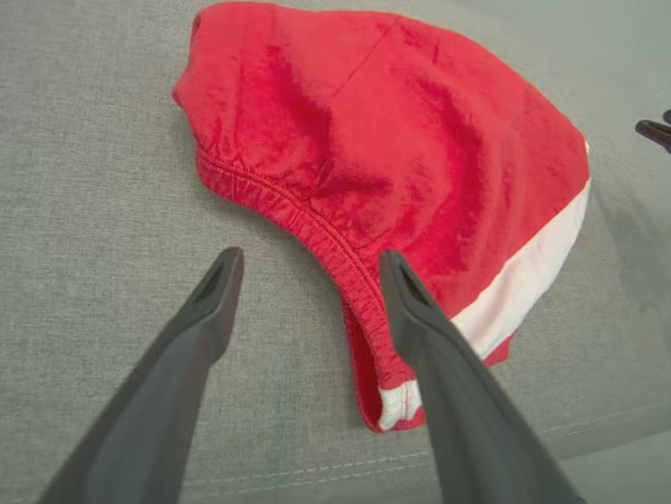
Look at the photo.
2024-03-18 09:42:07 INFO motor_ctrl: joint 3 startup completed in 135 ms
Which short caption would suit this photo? Gripper above crumpled red clothing
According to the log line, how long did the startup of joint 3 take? 135 ms
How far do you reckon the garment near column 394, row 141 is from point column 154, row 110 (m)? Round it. 0.14
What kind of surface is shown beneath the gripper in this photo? It is a grey, fabric-covered surface with a line of stitching near its lower edge.
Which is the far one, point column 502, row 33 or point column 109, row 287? point column 502, row 33
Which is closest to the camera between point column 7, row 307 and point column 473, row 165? point column 7, row 307
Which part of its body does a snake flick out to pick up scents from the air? A snake flicks out its forked tongue to pick up scents.
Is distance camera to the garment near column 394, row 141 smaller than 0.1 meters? no
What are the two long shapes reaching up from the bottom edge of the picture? They are the dark fingers of the gripper.
